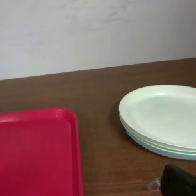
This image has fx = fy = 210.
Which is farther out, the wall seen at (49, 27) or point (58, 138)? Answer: the wall seen at (49, 27)
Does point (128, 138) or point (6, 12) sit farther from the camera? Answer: point (6, 12)
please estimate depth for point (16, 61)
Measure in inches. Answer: 23 inches
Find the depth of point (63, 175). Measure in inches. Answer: 11 inches
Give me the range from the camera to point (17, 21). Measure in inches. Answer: 21 inches
